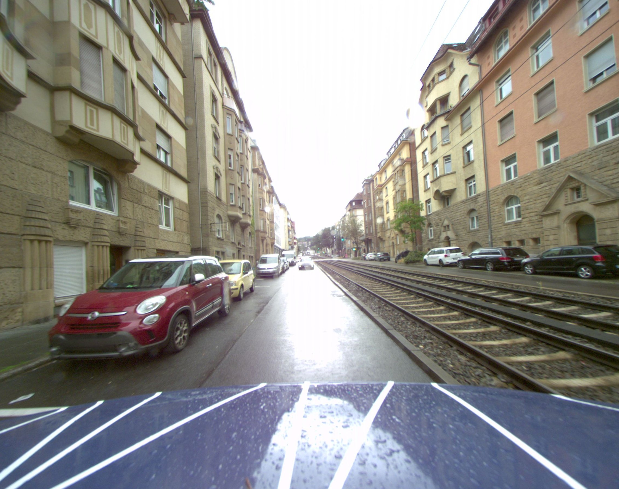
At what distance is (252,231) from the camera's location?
1227 inches

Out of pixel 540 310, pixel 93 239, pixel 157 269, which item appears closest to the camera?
pixel 157 269

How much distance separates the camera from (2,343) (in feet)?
16.1

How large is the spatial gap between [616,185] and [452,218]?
14.4 metres

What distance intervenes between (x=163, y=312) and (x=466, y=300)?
877 centimetres

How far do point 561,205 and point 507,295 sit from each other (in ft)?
40.5

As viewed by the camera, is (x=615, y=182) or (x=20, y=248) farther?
(x=615, y=182)

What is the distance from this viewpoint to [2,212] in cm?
555

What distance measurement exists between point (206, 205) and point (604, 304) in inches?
752

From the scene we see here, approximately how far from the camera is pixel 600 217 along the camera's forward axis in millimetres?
13676

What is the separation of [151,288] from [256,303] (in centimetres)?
398

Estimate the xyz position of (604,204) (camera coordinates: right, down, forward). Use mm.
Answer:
(15513, -2078, 13350)

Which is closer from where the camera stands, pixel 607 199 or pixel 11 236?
pixel 11 236

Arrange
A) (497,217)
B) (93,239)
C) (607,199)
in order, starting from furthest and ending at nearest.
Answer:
(497,217)
(607,199)
(93,239)

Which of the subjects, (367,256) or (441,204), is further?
(367,256)

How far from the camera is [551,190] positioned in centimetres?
1652

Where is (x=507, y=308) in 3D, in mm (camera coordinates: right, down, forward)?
(5322, 1732, 6653)

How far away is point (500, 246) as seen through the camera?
20872 mm

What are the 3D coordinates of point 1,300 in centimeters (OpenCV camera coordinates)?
(-685, 124, 536)

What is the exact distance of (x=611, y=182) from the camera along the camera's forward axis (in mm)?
13342

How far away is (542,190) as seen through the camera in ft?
56.5

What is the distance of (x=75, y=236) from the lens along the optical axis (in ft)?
23.8

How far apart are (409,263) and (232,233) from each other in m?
19.3
